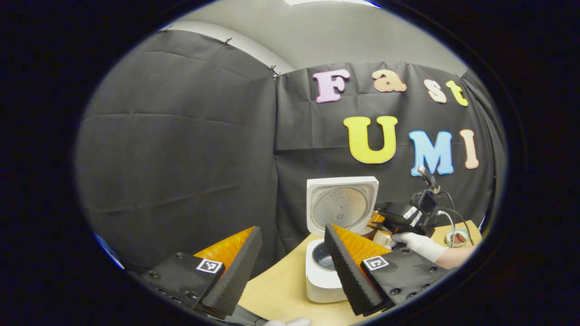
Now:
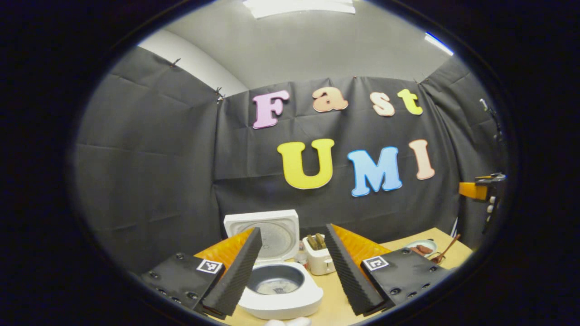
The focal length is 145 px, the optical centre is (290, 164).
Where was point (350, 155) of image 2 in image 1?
[411, 135]
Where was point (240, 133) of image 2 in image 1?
[303, 106]
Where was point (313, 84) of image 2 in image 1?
[370, 66]
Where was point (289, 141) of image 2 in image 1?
[355, 116]
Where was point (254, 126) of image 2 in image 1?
[318, 100]
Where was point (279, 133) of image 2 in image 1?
[344, 108]
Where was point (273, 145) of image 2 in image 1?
[338, 119]
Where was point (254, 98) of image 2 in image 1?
[314, 75]
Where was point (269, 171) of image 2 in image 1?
[334, 143]
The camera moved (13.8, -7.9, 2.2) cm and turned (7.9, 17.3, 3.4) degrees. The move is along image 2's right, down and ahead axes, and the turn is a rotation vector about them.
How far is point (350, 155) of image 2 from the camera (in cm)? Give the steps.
In image 1: (411, 135)
Lens distortion: too large to triangulate
Depth by eye ≈ 84.9 cm
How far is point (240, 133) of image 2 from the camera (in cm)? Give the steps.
In image 1: (303, 106)
Lens distortion: too large to triangulate
Depth by eye ≈ 102.8 cm
